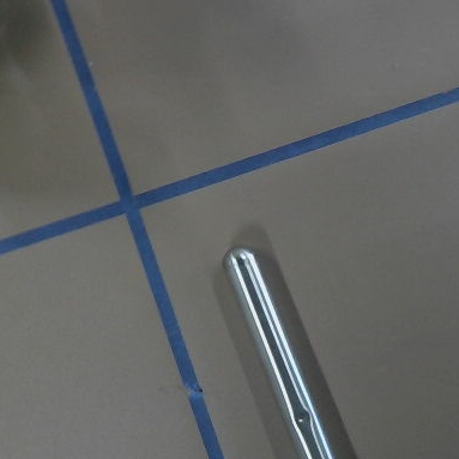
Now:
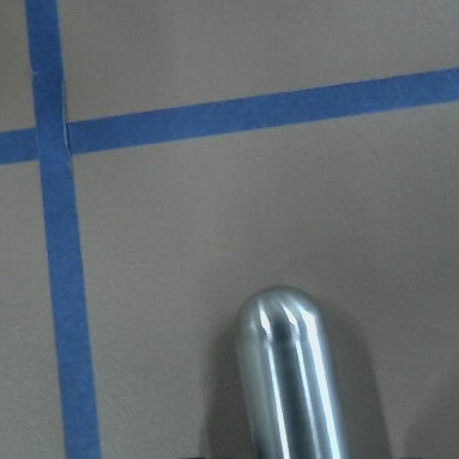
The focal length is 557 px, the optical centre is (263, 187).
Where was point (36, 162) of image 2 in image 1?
[124, 215]
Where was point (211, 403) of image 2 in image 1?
[218, 298]
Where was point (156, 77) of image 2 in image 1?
[167, 169]
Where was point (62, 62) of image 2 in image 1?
[125, 170]
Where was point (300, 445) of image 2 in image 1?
[255, 303]
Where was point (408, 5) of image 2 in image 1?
[268, 118]
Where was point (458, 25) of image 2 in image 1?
[290, 124]
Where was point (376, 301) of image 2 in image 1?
[276, 244]
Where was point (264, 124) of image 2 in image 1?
[217, 180]
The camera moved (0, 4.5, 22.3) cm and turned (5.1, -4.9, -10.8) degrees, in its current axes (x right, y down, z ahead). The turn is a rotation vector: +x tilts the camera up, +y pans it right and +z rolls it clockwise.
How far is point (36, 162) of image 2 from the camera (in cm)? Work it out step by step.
Same point in image 1: (124, 215)
Lens distortion: small
Corrected for the turn = (124, 215) rotated by (-5.1, 4.9, 10.8) degrees = (165, 242)
Disparity in x = 165 - 36 = 129 px
Pixels from centre = 165 - 263 = -98 px
Depth = (focal length * move right - pixels from centre * move ahead) / disparity = (557 * 0 - (-98) * 22.3) / 129 = (0 - (-2185.4)) / 129 = 2185.4 / 129 = 16.9 cm
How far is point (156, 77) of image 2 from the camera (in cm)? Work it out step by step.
Same point in image 1: (167, 169)
Lens distortion: small
Corrected for the turn = (167, 169) rotated by (-5.1, 4.9, 10.8) degrees = (216, 205)
Disparity in y = 205 - 77 = 128 px
Pixels from centre = 205 - 187 = 18 px
Depth = (focal length * move down - pixels from centre * move ahead) / disparity = (557 * 4.5 - 18 * 22.3) / 128 = (2506.5 - 401.4) / 128 = 2105.1 / 128 = 16.4 cm
